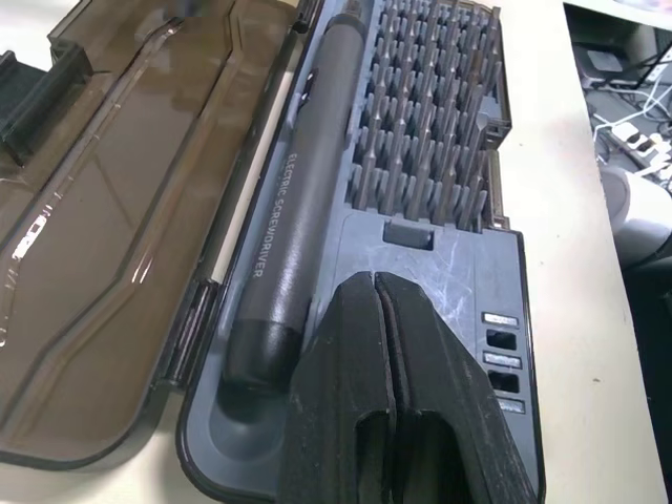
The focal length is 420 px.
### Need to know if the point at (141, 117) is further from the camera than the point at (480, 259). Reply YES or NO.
YES

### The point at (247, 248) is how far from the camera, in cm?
11.2 cm

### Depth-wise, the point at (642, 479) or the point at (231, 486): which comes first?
The point at (231, 486)

